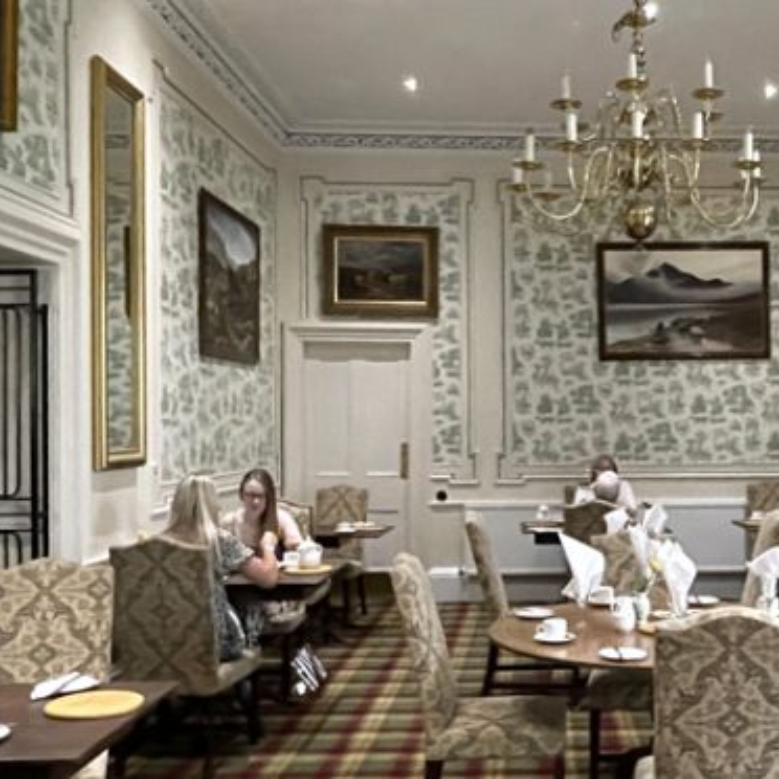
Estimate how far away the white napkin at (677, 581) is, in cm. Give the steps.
Opposite edges: (667, 539), (686, 612)
Actual size ≈ 27.9 cm
Size in pixels = √((686 − 667)² + (612 − 539)²) = 75 px
Focal length ≈ 1100 px
Distance from the camera = focal length × actual size ÷ size in pixels = 1100 × 27.9 ÷ 75 = 409.2 cm
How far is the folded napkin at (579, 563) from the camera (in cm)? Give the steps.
Opposite edges: (572, 536), (577, 602)
Actual size ≈ 27.9 cm
Size in pixels = √((577 − 572)² + (602 − 536)²) = 66 px
Distance from the camera = focal length × actual size ÷ size in pixels = 1100 × 27.9 ÷ 66 = 465.0 cm
